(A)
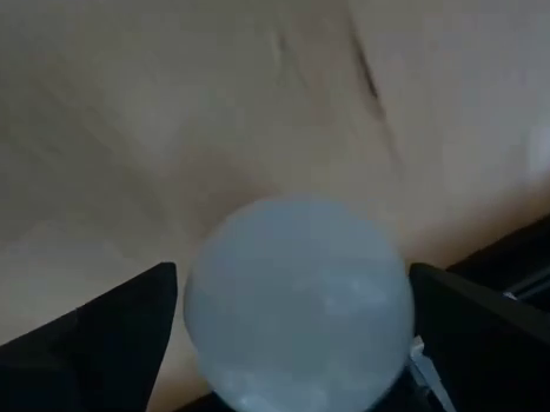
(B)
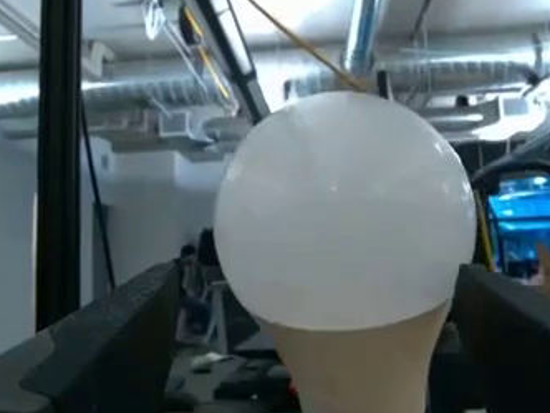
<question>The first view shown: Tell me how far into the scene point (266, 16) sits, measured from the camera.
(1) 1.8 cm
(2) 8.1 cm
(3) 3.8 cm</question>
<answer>(2) 8.1 cm</answer>
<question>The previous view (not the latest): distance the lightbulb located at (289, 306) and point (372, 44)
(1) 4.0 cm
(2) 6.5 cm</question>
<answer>(2) 6.5 cm</answer>
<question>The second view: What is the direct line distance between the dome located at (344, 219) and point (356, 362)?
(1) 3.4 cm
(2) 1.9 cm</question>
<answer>(1) 3.4 cm</answer>
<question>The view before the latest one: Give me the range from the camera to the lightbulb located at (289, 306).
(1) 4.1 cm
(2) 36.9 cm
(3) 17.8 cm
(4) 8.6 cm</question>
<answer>(4) 8.6 cm</answer>
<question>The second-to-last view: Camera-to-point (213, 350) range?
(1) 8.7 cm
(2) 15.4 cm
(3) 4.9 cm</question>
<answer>(1) 8.7 cm</answer>
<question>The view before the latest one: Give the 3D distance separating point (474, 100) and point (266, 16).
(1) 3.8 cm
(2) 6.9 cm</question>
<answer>(2) 6.9 cm</answer>
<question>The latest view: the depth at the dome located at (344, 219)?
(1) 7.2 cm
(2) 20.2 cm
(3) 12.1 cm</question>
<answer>(3) 12.1 cm</answer>
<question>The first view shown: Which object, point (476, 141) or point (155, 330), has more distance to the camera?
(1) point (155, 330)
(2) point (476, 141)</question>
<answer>(2) point (476, 141)</answer>
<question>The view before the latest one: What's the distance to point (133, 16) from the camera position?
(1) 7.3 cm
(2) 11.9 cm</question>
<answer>(1) 7.3 cm</answer>
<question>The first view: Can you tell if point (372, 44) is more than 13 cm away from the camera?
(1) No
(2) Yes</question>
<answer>(1) No</answer>
